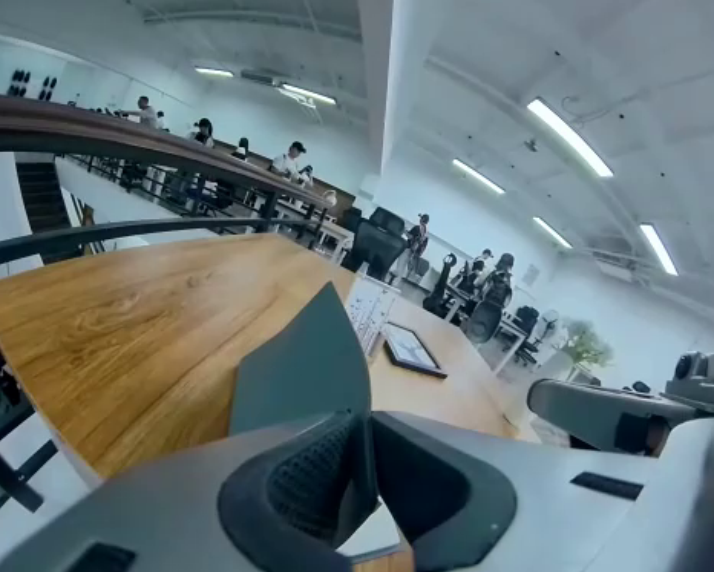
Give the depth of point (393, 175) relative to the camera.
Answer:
520.1 centimetres
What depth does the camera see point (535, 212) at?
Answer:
477.5 centimetres
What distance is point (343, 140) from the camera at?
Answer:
507.2 centimetres
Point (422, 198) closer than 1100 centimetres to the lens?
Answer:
yes
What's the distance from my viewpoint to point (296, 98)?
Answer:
423.2 centimetres
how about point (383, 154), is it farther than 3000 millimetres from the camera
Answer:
yes
